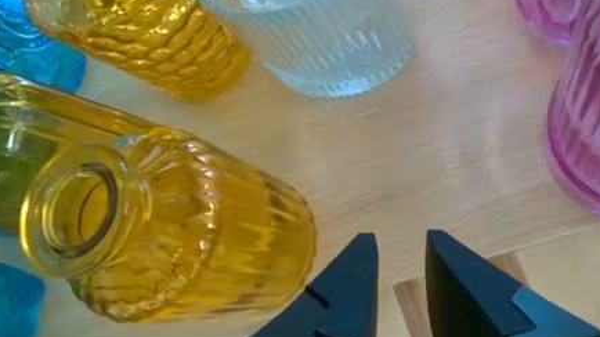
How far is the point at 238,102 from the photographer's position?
9.32 inches

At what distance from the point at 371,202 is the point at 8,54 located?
19.5 cm

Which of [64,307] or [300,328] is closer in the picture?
[300,328]

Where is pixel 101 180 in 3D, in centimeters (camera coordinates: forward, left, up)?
(12.5, 5.1, -0.3)

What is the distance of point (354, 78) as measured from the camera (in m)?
0.199

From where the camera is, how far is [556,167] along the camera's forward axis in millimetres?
157

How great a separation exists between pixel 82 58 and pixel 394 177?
0.205 metres

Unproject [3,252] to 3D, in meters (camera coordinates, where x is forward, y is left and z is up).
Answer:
(0.275, 0.167, -0.048)

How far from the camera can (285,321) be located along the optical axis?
0.064 m

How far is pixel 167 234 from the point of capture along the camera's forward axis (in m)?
0.125

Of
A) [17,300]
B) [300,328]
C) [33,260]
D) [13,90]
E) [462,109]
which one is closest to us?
[300,328]

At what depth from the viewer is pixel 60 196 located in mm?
128

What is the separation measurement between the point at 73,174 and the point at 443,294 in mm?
101

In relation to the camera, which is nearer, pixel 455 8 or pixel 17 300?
pixel 455 8

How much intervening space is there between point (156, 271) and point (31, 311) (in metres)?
0.156

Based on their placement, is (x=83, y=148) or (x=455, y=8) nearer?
(x=83, y=148)

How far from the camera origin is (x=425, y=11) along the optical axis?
207 millimetres

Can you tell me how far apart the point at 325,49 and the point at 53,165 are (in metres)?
0.100

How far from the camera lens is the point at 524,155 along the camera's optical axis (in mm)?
172

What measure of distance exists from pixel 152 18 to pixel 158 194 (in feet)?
0.296

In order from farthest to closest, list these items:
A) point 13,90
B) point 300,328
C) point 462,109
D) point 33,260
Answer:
point 462,109 → point 13,90 → point 33,260 → point 300,328

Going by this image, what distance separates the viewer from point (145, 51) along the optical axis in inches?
7.72

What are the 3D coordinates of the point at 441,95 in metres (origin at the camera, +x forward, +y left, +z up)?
(0.193, -0.063, 0.032)
